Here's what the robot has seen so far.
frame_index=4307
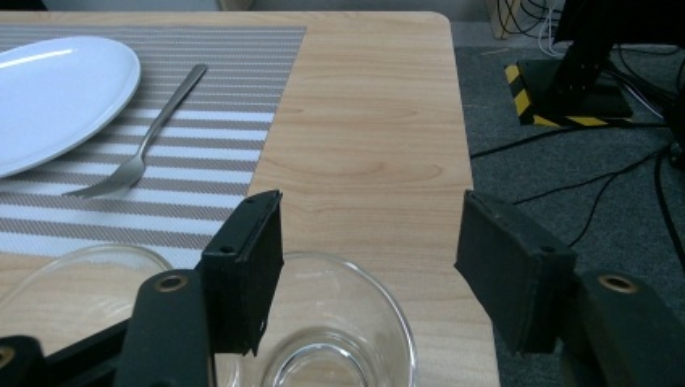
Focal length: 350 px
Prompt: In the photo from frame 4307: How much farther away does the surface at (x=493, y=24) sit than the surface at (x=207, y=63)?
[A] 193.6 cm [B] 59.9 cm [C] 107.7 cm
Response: [C]

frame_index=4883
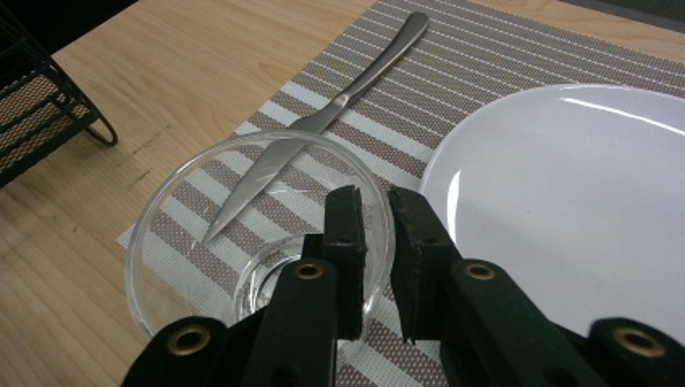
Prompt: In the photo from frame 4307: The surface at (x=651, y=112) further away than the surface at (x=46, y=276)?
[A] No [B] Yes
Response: [B]

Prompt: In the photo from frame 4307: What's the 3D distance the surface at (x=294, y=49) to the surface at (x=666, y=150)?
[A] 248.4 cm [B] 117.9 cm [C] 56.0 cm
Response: [B]

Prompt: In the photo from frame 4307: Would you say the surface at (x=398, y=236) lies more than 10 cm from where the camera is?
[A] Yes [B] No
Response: [A]

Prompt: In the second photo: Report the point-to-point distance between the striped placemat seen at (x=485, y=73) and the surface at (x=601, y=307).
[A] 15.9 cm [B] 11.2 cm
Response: [A]

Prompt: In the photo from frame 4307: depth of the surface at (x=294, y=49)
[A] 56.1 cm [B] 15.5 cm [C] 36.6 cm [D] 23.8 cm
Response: [C]

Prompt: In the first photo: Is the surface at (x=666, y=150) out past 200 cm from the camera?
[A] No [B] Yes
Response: [A]

